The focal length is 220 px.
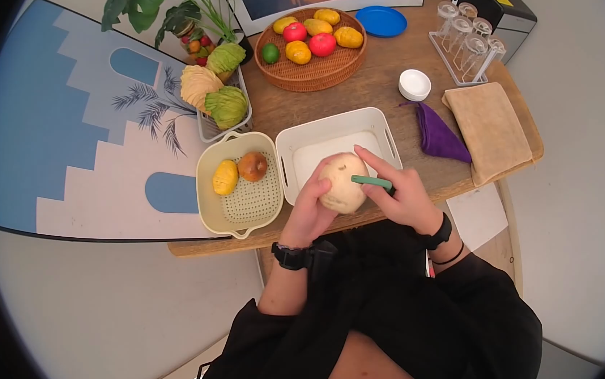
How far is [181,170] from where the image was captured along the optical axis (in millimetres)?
490

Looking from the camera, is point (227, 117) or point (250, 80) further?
point (250, 80)

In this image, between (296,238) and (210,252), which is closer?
(296,238)

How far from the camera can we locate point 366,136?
1.768 ft

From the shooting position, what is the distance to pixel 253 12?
23.21 inches

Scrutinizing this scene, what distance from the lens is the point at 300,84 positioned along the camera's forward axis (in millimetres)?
557

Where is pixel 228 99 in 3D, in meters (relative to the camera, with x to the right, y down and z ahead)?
(-0.167, -0.195, 0.450)

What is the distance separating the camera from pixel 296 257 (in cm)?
34.3

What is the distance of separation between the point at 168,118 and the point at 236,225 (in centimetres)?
33.3

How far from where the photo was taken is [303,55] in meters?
0.557

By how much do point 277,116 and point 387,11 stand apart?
1.861 ft

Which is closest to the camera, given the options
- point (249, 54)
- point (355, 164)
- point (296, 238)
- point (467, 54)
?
point (355, 164)

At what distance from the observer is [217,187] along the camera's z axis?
1.786 feet

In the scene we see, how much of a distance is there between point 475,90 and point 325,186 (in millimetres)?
588

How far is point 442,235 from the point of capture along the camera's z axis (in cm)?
28.7

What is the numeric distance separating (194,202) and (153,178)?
12.1 cm

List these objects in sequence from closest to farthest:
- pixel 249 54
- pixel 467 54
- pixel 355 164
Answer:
pixel 355 164 → pixel 467 54 → pixel 249 54

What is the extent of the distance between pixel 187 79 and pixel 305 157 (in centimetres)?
37.7

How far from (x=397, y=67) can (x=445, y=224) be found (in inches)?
19.57

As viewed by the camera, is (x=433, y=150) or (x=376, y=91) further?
(x=376, y=91)

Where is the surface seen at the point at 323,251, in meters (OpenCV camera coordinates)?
(0.032, 0.097, 0.339)

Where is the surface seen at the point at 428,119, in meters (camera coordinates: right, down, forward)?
(0.315, -0.174, 0.476)

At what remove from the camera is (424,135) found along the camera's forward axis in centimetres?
47.9
